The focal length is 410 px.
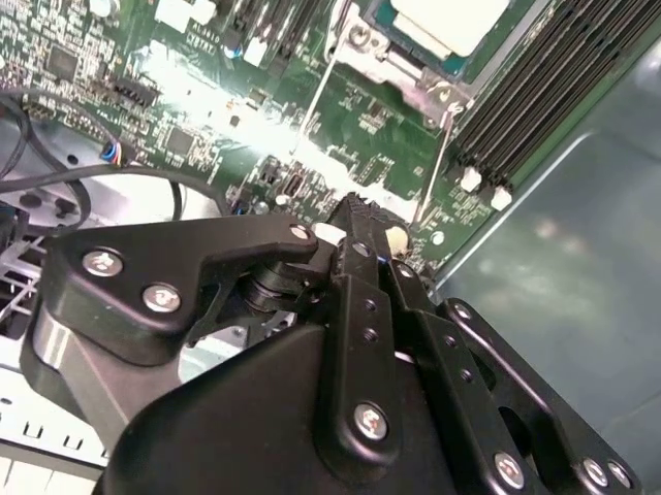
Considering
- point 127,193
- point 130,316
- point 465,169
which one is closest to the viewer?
point 130,316

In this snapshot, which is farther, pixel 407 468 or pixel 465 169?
pixel 465 169

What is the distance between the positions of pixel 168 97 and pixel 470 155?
0.482 ft

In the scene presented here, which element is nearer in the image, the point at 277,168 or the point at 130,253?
the point at 130,253

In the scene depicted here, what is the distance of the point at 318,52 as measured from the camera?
0.592ft

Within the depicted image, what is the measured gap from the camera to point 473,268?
0.749 feet

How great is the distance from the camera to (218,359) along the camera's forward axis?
0.559ft

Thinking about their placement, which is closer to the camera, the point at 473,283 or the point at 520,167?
the point at 520,167

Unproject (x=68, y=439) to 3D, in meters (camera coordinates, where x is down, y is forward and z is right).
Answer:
(0.098, 0.204, -0.131)

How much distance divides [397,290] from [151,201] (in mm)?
176

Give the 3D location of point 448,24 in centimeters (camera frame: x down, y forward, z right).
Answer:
(-9.2, 16.8, 5.0)

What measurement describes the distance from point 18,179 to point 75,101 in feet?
0.151

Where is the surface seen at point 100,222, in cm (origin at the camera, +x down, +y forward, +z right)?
(-1.4, 24.4, -13.7)

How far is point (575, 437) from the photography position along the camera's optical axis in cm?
8.6

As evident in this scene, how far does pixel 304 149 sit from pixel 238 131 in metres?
0.033

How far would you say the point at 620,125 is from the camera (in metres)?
0.178

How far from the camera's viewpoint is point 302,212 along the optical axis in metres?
0.226

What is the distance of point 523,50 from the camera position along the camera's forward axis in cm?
17.9

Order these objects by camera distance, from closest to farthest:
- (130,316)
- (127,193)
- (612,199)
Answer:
(130,316) < (612,199) < (127,193)

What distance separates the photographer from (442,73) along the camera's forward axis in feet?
0.593

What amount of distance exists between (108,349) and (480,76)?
0.184 metres

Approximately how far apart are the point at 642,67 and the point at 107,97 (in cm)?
24.5

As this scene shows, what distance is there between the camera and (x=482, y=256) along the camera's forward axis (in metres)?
0.225
